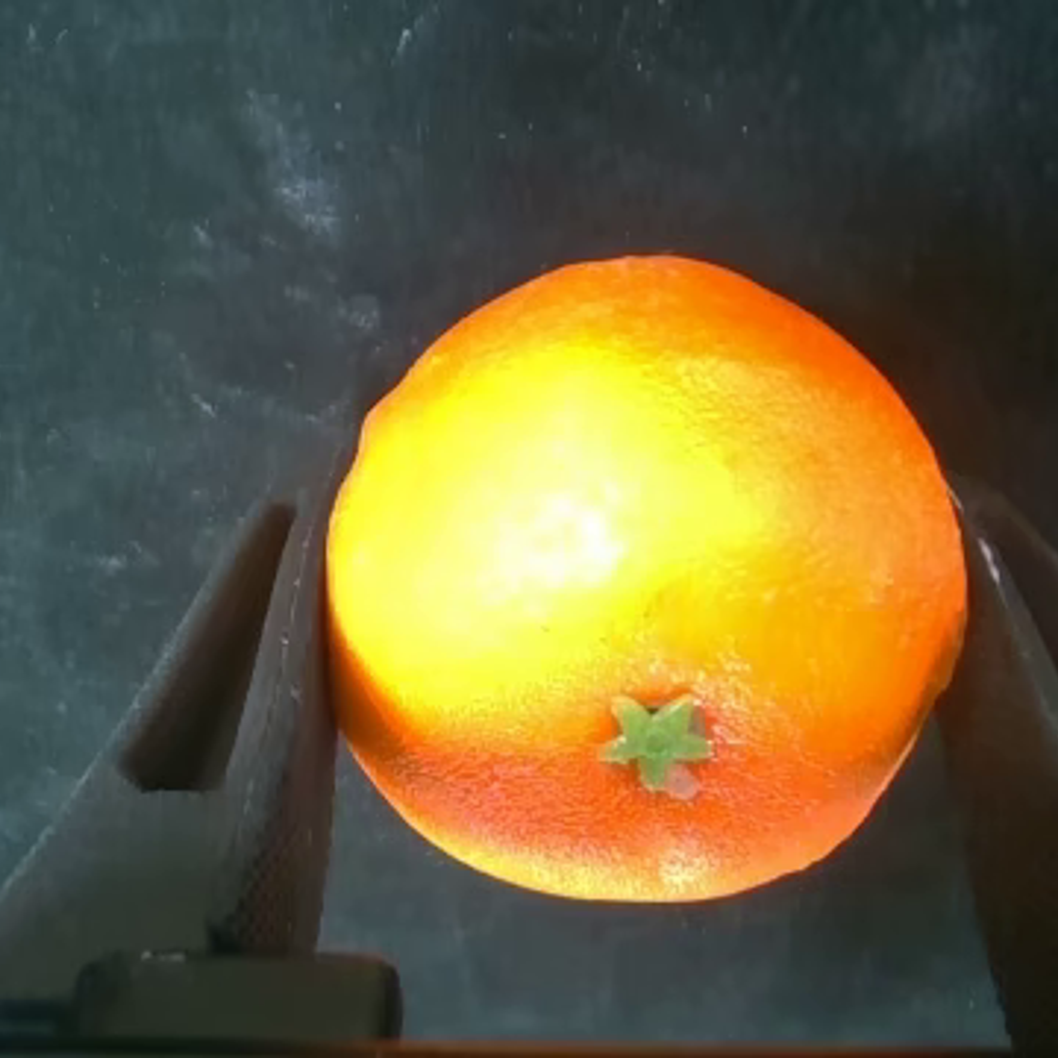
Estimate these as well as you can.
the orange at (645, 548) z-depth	8.4 centimetres.
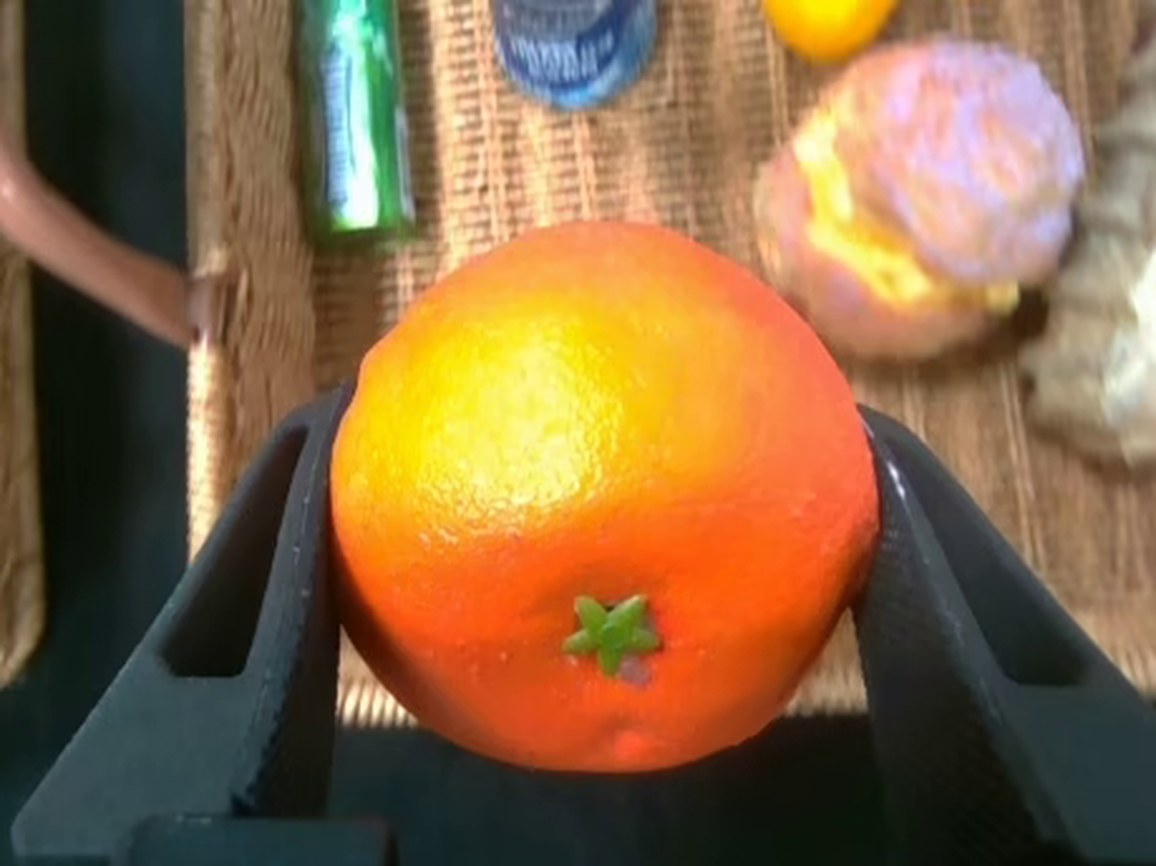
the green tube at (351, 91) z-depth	23.6 centimetres.
